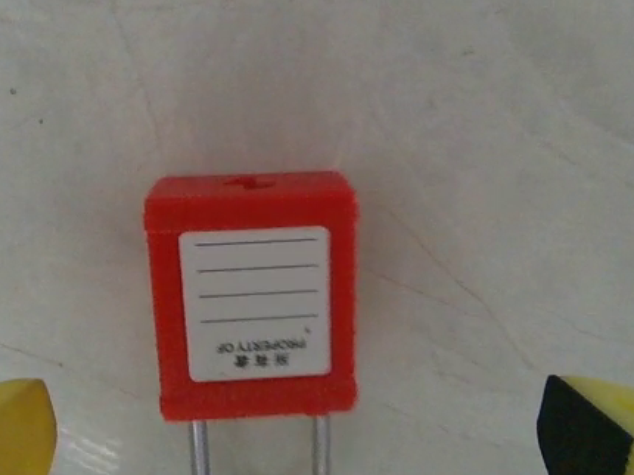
Sideways distance, fingertips to the boxy red plastic padlock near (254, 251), in centimeters?
Left 0.8 centimetres
In the hand cam, gripper up or down to aim squarely at the boxy red plastic padlock?
Up
I want to know how far the boxy red plastic padlock is from the camera. I need it in centimeters.
About 10.6 centimetres
